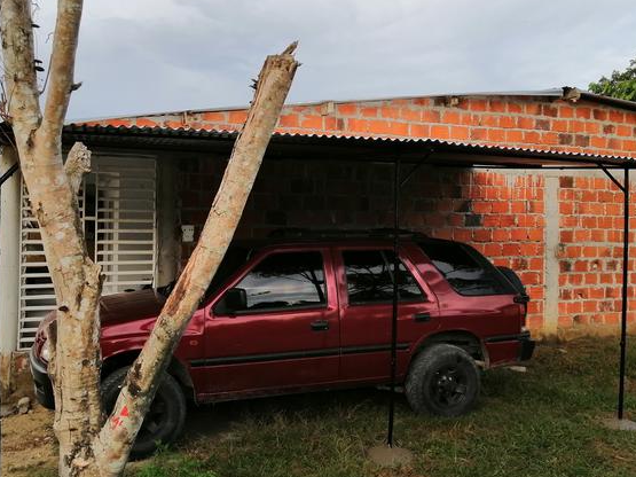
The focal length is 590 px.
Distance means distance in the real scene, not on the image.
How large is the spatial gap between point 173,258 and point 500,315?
380 cm

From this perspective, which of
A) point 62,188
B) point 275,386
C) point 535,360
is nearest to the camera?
point 62,188

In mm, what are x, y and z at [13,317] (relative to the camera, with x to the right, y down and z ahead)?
(-3290, 845, 6428)

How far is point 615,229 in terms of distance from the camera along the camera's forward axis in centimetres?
906

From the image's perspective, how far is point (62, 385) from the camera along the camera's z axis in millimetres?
2981

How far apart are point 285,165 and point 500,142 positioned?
323 cm

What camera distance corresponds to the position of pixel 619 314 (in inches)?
358

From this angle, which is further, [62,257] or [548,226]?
[548,226]

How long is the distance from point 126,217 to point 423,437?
4.18 meters

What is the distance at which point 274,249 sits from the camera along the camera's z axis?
5.16m

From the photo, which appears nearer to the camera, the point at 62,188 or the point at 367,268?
the point at 62,188

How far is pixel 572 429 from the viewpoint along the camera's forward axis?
5.16 meters

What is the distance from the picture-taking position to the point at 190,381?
474 centimetres

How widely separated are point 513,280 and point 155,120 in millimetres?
4414

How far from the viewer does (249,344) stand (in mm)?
4846

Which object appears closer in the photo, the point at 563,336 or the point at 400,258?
the point at 400,258

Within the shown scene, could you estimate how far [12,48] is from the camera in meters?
2.86

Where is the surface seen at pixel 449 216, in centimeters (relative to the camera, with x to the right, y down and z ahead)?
(183, -31, 821)

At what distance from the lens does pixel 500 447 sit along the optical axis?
15.6 feet

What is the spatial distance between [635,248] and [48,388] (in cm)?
840

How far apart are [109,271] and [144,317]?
2416 mm

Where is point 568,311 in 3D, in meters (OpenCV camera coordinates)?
(3.73, 1.08, 8.81)

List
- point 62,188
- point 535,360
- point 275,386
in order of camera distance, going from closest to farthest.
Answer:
point 62,188 → point 275,386 → point 535,360
